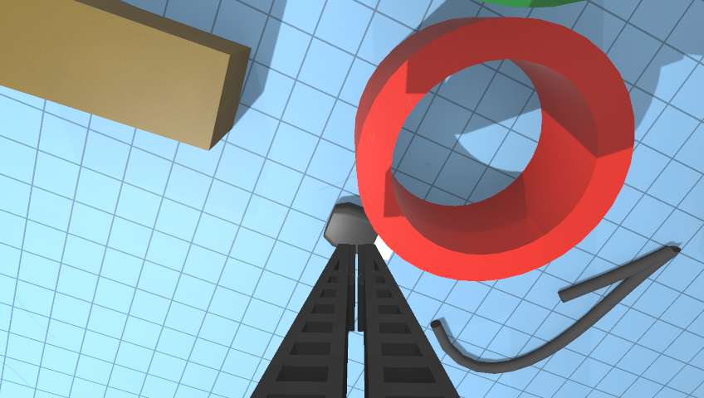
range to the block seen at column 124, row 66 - 6 inches
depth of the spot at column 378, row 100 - 6 inches
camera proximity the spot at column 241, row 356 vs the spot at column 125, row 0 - The spot at column 125, row 0
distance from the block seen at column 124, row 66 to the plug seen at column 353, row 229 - 5 inches
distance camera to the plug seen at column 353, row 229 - 8 inches
